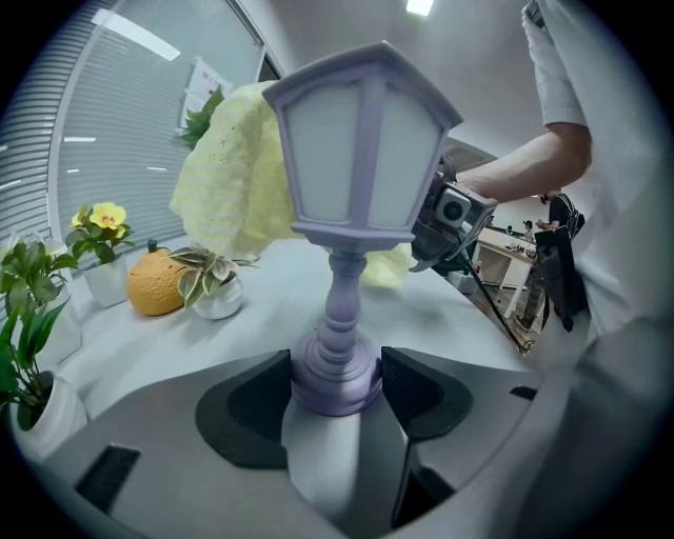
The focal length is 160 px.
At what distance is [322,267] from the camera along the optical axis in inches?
12.81

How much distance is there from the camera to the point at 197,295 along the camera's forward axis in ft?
0.366

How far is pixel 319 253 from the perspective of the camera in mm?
425

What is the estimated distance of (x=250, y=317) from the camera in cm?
16.6

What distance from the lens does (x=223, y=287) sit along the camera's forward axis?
0.141 meters

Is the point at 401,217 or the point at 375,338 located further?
the point at 375,338

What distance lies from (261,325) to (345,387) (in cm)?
11.5

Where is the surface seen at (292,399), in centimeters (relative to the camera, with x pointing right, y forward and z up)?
(-3.4, 9.6, -9.6)

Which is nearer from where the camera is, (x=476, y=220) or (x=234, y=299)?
(x=476, y=220)

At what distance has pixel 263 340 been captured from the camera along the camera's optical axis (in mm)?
139

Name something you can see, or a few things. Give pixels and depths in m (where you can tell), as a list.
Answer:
- yellow cloth (234,180)
- lamp shade (362,147): 0.036 m

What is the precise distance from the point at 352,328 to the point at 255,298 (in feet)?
0.559

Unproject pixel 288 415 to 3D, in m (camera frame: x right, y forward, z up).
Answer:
(-0.032, 0.079, -0.093)

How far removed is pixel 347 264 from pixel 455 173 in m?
0.170

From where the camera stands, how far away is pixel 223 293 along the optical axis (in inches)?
5.55

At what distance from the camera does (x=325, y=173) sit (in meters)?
0.044

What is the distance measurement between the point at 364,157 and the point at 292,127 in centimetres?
2.4

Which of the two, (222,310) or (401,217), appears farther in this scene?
(222,310)
